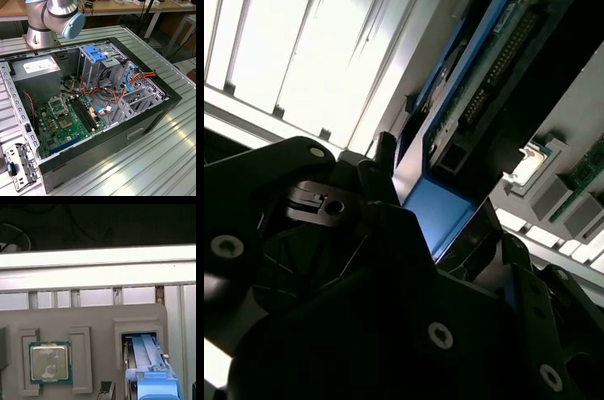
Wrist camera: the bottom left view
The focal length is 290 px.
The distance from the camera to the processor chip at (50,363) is 25.1 cm.
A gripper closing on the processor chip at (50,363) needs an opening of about 3.6 cm.
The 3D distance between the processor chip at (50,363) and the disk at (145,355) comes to 11.1 cm.
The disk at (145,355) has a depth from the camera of 17.9 cm.
